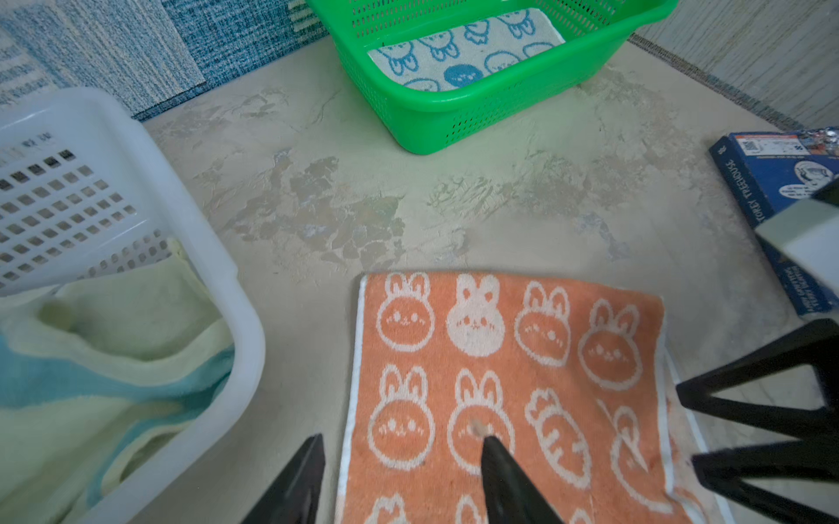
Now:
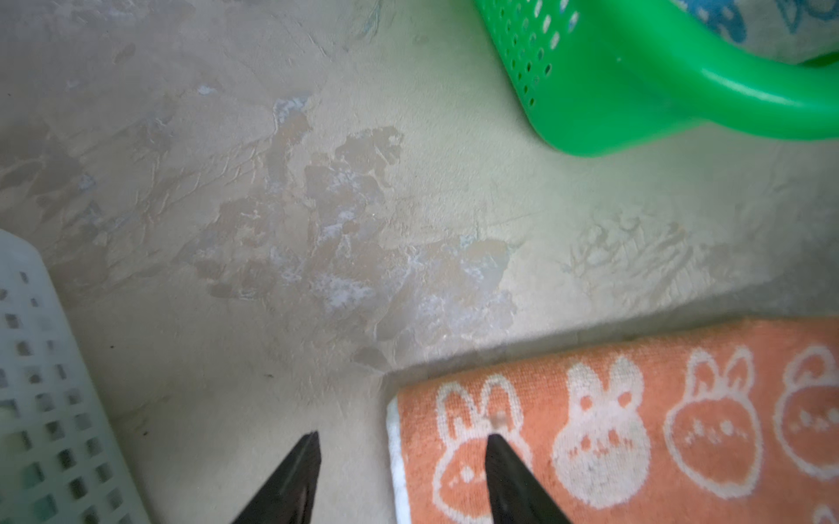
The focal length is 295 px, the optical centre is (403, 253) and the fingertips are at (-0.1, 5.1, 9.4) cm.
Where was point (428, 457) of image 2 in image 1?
[377, 300]
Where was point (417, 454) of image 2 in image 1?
[372, 296]
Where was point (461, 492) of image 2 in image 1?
[392, 327]
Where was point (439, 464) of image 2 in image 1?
[382, 305]
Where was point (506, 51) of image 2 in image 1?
[382, 118]
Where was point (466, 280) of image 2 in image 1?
[377, 216]
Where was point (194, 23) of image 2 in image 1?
[231, 128]
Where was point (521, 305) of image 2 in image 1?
[407, 223]
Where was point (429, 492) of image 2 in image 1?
[375, 319]
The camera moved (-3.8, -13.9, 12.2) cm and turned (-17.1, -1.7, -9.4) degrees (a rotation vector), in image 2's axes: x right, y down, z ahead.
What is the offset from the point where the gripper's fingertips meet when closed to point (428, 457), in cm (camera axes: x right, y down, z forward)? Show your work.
Match in image 1: (377, 300)
Lens distortion: small
Corrected for the turn = (377, 300) rotated by (17.1, 1.7, 9.4) degrees = (386, 208)
Shift in y = 208 - 457 = -249 px
Pixels from centre = 208 - 253 = -45 px
Depth = (focal length * move down - pixels from centre * move ahead) / shift = (295 * (-13.9) - (-45) * 12.2) / (-249) = (-4100.5 - (-549)) / (-249) = -3551.5 / (-249) = 14.3 cm
Right of the camera ~ 1.2 cm
Down from the camera ~ 9.3 cm
From the fingertips = (right, down, depth) - fingertips = (1.2, 9.3, 14.3) - (-0.1, 5.1, 9.4) = (1.3, 4.2, 4.9) cm
Would the fingertips close on that exact spot? no
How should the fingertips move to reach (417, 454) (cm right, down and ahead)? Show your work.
Match in image 1: (372, 296)
Lens distortion: small
Corrected for the turn = (372, 296) rotated by (17.1, 1.7, 9.4) degrees = (381, 203)
Shift in y = 203 - 454 = -251 px
Pixels from centre = 203 - 253 = -50 px
Depth = (focal length * move down - pixels from centre * move ahead) / shift = (295 * (-13.9) - (-50) * 12.2) / (-251) = (-4100.5 - (-610)) / (-251) = -3490.5 / (-251) = 13.9 cm
Right of the camera ~ 0.7 cm
Down from the camera ~ 8.9 cm
From the fingertips = (right, down, depth) - fingertips = (0.7, 8.9, 13.9) - (-0.1, 5.1, 9.4) = (0.8, 3.8, 4.5) cm
Would the fingertips close on that exact spot? no
